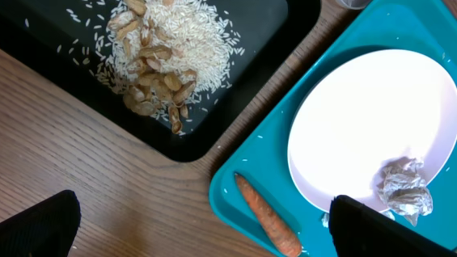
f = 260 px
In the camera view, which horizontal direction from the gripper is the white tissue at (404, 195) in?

right

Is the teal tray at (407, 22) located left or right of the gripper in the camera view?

right

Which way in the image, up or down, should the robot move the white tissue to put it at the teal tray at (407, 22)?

up

